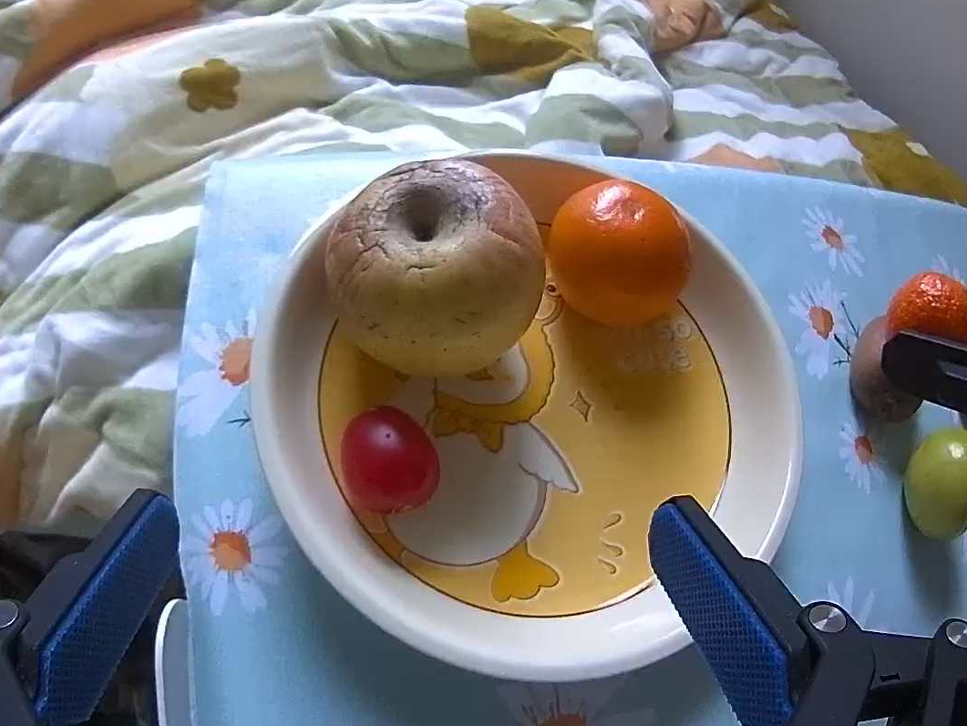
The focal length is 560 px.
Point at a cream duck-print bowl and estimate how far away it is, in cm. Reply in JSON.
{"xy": [284, 435], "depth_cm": 16.5}
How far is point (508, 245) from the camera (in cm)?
16.0
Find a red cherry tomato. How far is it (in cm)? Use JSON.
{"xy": [389, 460], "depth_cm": 16.4}
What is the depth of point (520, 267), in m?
0.161
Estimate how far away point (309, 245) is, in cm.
19.2
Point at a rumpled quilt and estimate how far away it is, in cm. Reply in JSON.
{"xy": [56, 143], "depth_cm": 45.4}
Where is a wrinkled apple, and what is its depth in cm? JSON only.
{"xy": [435, 266], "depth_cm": 15.6}
